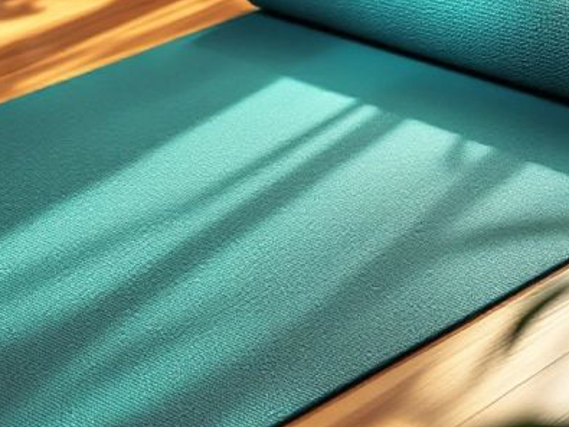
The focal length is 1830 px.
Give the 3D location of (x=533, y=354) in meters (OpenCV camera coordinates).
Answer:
(0.31, 0.17, 2.31)

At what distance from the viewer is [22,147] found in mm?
2828

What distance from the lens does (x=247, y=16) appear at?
3.45 meters

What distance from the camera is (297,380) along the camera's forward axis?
220 cm

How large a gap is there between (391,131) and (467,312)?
63 centimetres

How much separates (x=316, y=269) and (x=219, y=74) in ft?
2.50

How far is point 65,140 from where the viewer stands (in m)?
2.86

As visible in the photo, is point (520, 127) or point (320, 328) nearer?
point (320, 328)

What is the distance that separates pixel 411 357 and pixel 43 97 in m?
1.01

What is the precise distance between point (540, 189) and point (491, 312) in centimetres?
40

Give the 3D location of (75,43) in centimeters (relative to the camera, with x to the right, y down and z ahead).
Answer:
(-38, -31, 331)

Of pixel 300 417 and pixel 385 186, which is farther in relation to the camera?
pixel 385 186

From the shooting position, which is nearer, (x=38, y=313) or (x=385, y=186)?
(x=38, y=313)

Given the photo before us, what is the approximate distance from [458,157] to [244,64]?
52 cm

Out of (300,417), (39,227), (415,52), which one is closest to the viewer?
(300,417)

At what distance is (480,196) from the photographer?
107 inches

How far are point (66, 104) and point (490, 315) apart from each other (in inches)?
36.5

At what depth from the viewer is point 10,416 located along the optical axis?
82.0 inches

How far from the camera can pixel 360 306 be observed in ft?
7.83

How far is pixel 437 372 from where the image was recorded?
2252 millimetres

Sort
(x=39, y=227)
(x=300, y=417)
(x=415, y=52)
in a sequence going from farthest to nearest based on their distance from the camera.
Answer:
1. (x=415, y=52)
2. (x=39, y=227)
3. (x=300, y=417)

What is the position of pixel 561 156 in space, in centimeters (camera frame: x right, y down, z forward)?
(43, -9, 288)

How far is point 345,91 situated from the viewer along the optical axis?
10.2 ft
